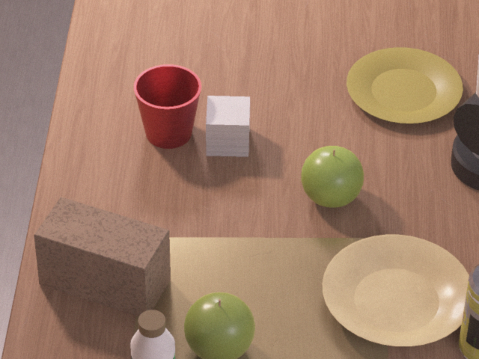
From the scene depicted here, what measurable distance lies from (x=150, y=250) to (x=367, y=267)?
11.10 inches

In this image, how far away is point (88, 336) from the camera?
2020mm

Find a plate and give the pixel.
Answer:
[396,290]

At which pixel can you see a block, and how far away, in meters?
[227,126], 2.211 meters

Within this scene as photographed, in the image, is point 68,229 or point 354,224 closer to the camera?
point 68,229

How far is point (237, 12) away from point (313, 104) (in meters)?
0.228

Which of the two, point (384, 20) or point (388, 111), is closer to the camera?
point (388, 111)

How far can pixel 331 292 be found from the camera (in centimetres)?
204.7

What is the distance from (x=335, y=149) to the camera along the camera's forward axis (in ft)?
7.066

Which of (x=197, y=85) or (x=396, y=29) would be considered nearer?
(x=197, y=85)

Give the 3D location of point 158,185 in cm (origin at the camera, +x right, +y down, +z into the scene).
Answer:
(-10.6, 0.7, 220.8)

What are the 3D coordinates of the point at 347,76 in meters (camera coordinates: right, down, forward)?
(0.150, -0.143, 2.347)

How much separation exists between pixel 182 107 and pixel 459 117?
1.173 ft

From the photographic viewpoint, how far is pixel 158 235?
201.7 cm

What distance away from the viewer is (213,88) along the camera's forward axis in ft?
7.700

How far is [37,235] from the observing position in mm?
2015

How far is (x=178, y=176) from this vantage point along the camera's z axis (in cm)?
221.9

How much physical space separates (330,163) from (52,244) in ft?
1.222

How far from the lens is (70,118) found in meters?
2.299
